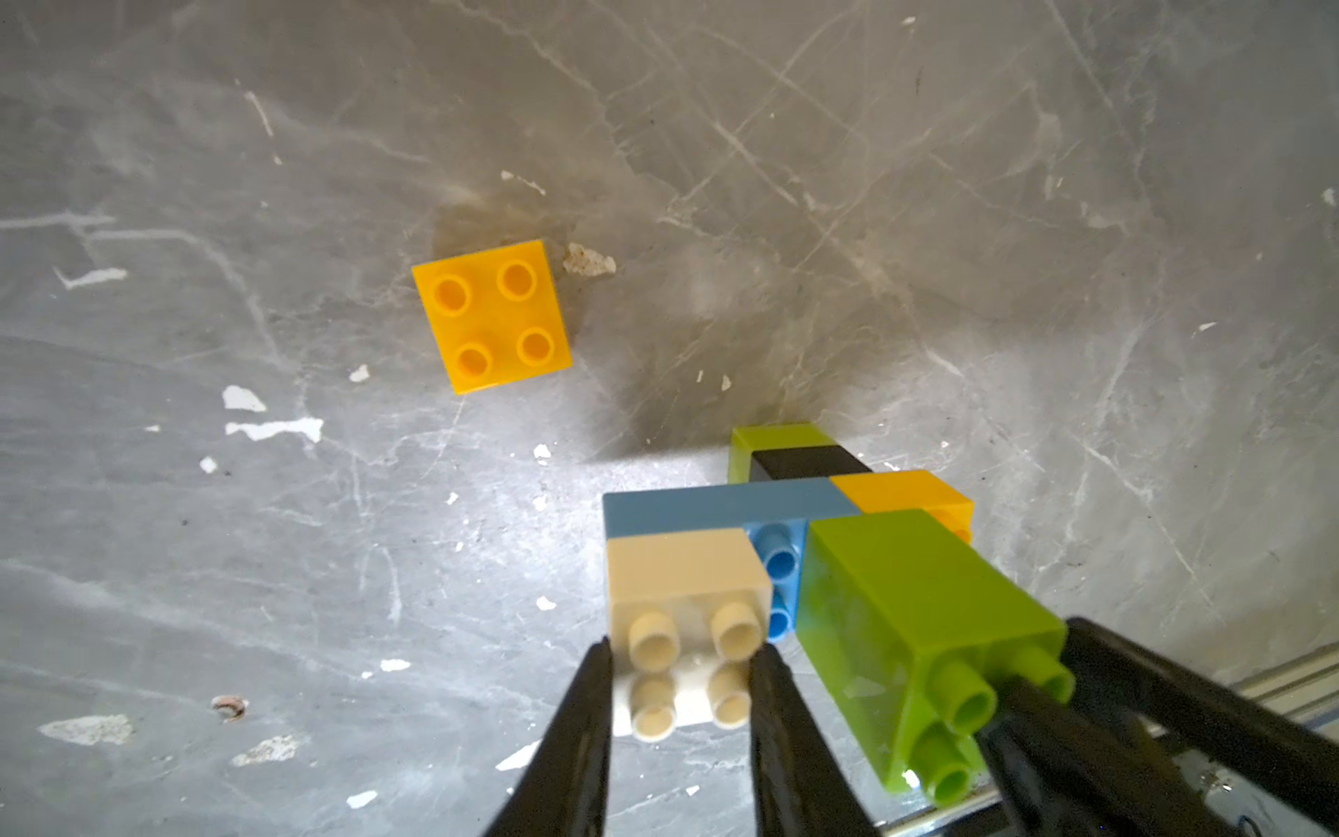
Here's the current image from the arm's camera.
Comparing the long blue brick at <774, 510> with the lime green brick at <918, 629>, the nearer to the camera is the lime green brick.
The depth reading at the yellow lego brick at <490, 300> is 12 centimeters.
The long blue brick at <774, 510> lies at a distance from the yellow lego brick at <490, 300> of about 9 centimeters.
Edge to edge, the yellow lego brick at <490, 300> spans 3 centimeters.
